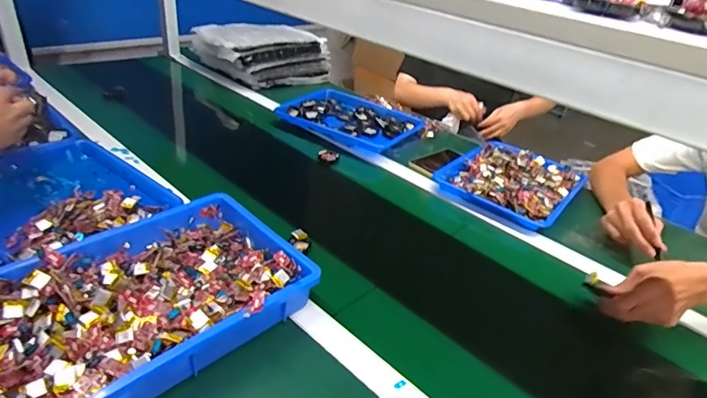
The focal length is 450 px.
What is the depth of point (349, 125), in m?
1.140
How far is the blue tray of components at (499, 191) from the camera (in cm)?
97.1
